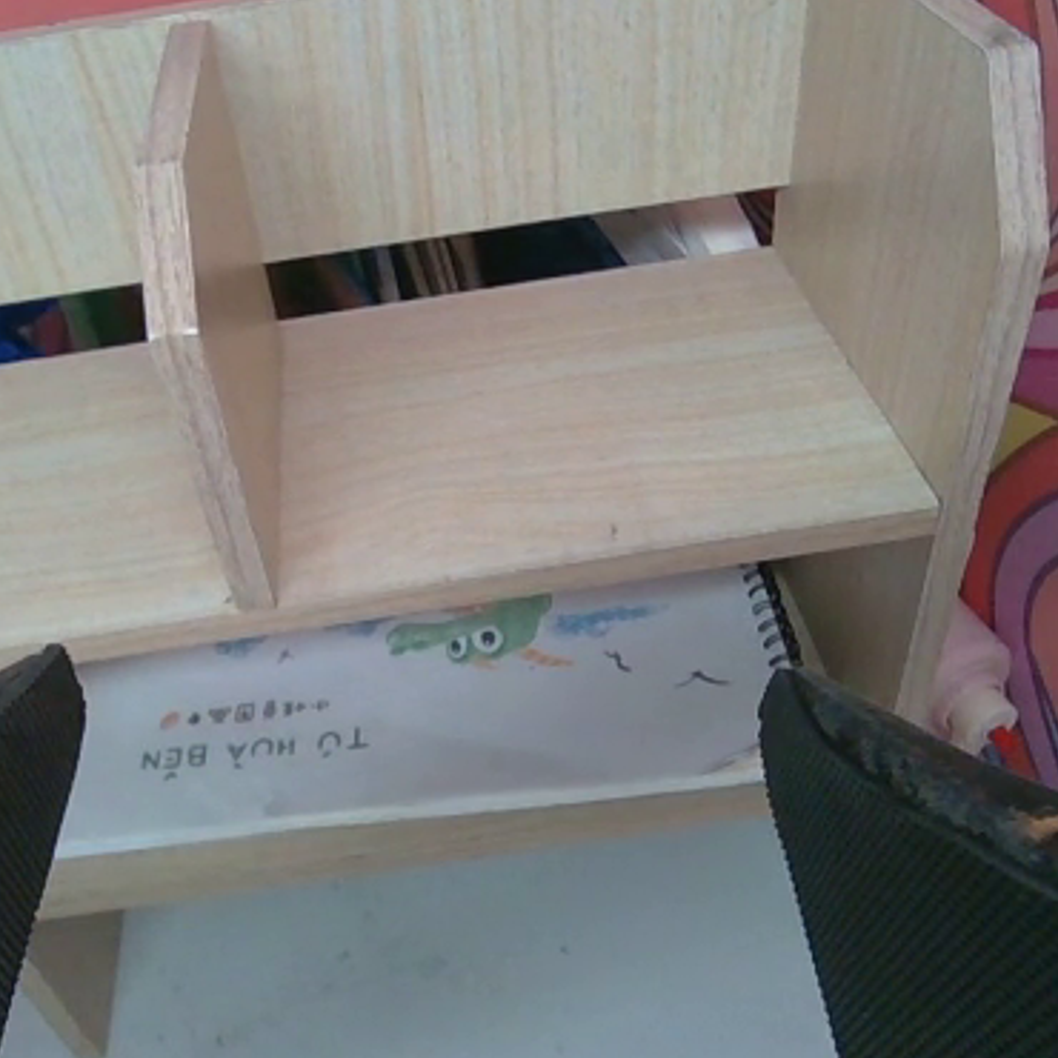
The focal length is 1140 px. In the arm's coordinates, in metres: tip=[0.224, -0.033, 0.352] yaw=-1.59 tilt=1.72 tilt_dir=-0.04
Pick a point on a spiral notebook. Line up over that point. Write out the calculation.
Spiral notebook: at (539, 699)
Going straight down, the gripper lands at: (489, 1029)
Error right in the image ≈ 0.014 m
Error up in the image ≈ 0.171 m
Image right, in the arm's axes = (cos(yaw), sin(yaw)) = (cos(-1.59), sin(-1.59)) = (-0.019, -1.000)
Image up, in the arm's axes = (-sin(yaw), cos(yaw)) = (1.000, -0.019)
Move = error right * image right + error up * image up = 0.014 * (-0.019, -1.000) + 0.171 * (1.000, -0.019) = (0.171, -0.017) m
New position = tip + move = (0.224, -0.033) + (0.171, -0.017) = (0.395, -0.050) m
Distance to move = sqrt(0.171^2 + (-0.017)^2) = 0.172 m
Lined up before the move (within 0.02 m)? 0.172 >= 0.02, so no
